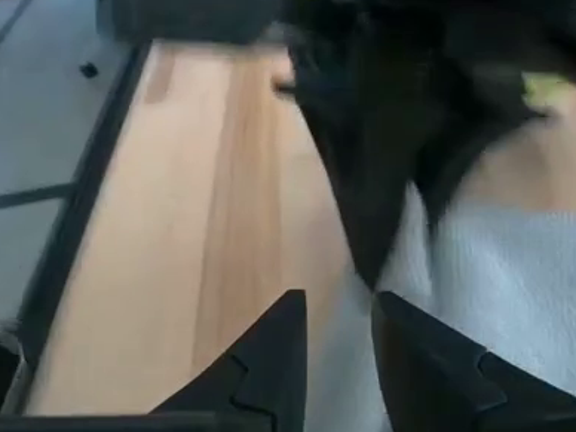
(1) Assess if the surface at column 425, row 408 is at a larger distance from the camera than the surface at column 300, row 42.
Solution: no
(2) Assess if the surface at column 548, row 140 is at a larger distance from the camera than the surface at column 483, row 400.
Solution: yes
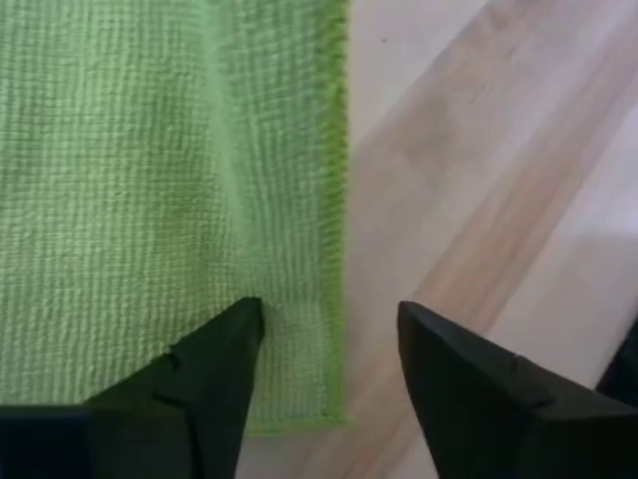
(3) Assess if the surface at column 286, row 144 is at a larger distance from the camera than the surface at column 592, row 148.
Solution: no
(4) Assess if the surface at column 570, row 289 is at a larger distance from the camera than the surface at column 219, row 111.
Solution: yes
